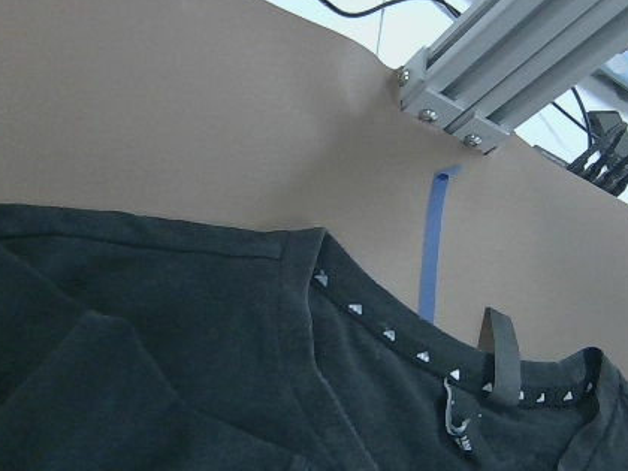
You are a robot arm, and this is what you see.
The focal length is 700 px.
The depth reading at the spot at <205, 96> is 32.9 centimeters.
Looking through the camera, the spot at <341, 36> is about 38.9 centimeters away.
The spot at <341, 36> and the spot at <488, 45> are 8.6 centimeters apart.
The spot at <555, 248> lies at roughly 41.2 centimeters from the camera.
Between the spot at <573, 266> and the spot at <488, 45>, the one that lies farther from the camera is the spot at <573, 266>.
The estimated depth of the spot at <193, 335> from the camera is 27.3 centimeters.
